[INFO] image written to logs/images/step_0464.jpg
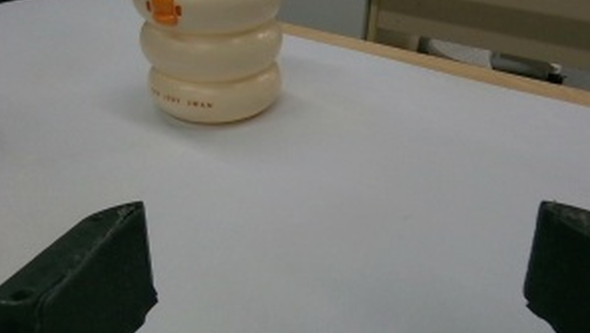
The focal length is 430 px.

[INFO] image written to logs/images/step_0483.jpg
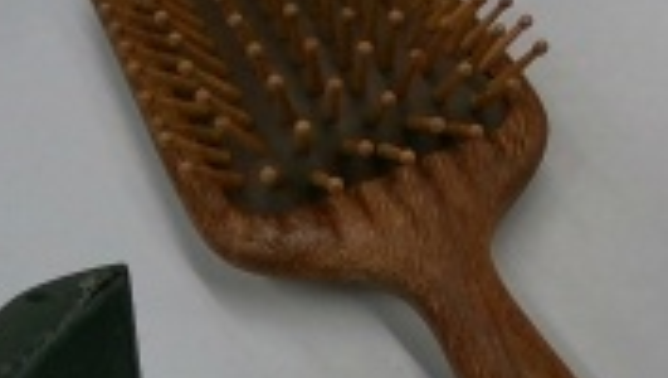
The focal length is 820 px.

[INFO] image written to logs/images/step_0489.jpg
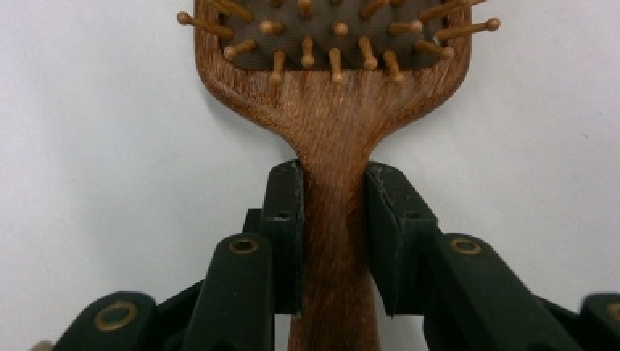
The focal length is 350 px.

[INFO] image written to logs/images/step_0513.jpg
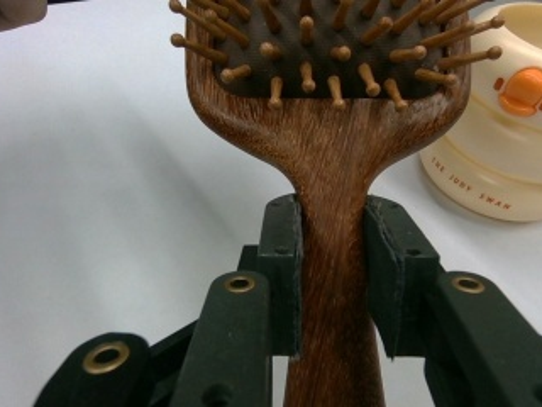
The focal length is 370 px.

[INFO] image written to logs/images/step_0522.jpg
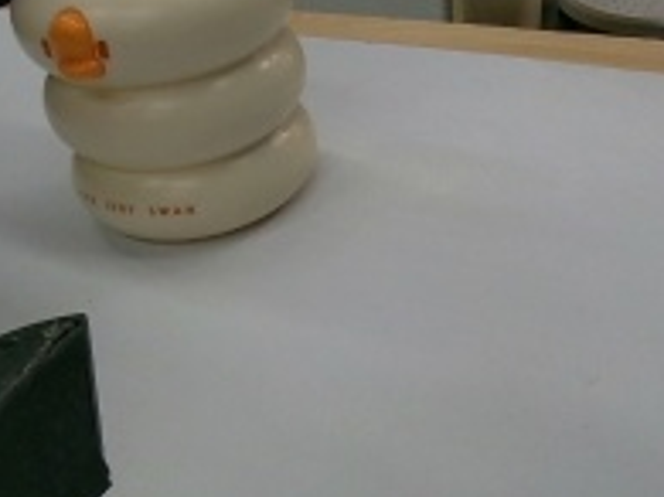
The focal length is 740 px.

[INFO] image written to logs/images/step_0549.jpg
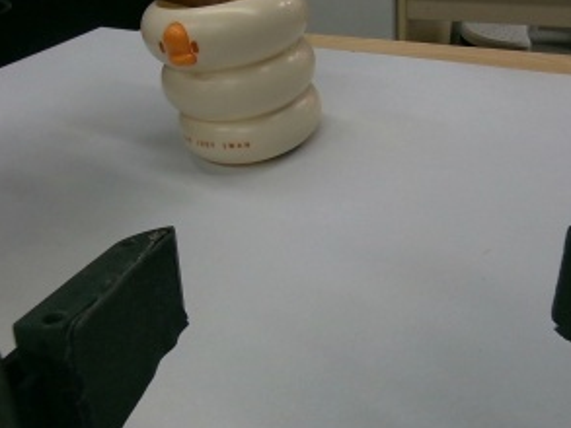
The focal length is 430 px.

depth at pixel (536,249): 7.5 inches.
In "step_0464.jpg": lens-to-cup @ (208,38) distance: 11.3 inches.
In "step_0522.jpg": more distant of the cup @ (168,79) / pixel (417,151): Pixel (417,151).
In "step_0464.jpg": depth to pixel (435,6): 55.0 inches.
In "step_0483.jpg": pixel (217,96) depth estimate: 6.9 inches.
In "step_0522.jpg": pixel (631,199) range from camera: 11.3 inches.
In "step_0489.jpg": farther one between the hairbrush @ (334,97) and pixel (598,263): Pixel (598,263).
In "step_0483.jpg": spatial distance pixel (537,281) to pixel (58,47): 5.5 inches.
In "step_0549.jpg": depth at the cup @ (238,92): 10.0 inches.
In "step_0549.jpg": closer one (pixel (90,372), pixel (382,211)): Pixel (90,372).
